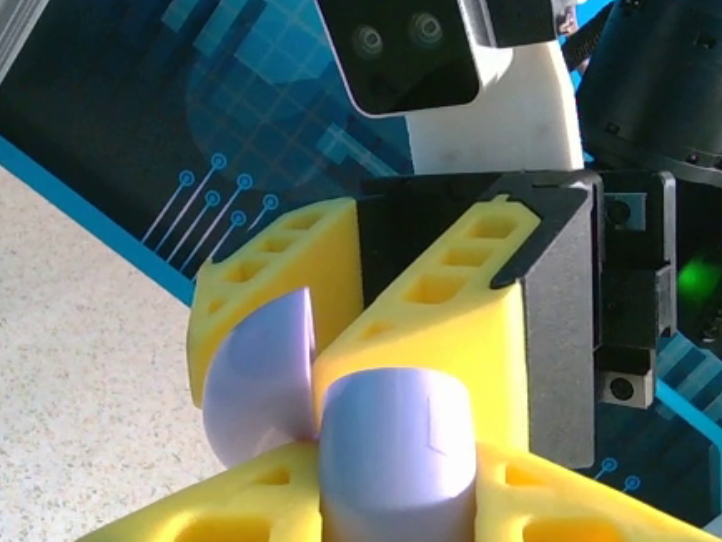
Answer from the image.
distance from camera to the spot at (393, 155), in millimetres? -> 700 millimetres
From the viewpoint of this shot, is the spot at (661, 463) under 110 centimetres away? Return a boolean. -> true
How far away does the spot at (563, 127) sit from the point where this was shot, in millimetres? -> 165 millimetres
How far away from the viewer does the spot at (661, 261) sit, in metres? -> 0.15 metres
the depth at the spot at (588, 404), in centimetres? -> 14 centimetres
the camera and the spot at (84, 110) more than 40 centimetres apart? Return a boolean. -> true
